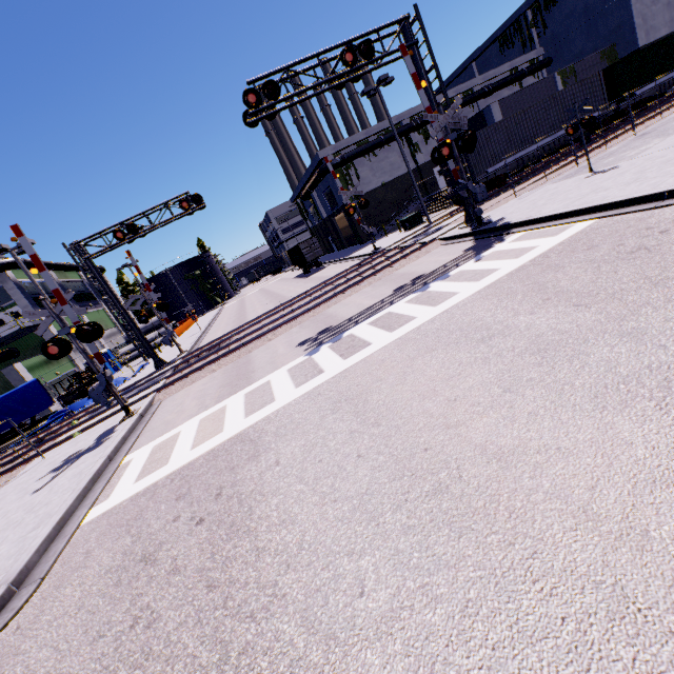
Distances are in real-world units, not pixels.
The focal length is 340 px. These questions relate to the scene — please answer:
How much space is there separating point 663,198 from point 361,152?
32.8 meters

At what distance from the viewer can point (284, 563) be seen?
3693mm

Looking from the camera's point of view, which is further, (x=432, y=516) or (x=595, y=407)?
(x=595, y=407)

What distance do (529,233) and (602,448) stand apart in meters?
9.95

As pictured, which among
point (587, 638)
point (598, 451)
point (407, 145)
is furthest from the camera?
point (407, 145)

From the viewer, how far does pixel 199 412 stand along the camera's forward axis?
10250mm

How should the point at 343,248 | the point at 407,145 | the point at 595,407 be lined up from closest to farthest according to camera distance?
the point at 595,407, the point at 407,145, the point at 343,248

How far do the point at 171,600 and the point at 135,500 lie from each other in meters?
3.56

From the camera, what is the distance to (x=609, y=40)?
3472cm

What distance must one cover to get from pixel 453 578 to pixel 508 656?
60 centimetres

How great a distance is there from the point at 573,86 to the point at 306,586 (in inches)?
1275

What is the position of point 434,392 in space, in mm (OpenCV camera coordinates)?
(1546, 877, 5348)

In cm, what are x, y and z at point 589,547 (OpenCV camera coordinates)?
(190, 158, 254)

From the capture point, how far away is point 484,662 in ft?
7.30

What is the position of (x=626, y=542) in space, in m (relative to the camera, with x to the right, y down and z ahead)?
(2.10, 1.50, 2.45)

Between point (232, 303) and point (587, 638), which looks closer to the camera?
point (587, 638)

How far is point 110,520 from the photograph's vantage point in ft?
21.5

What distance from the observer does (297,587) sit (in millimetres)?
3367

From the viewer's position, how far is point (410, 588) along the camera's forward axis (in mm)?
2863

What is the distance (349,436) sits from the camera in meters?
5.34

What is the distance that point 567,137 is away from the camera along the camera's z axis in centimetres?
2352

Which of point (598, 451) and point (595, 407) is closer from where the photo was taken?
point (598, 451)

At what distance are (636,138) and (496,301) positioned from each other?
18524mm
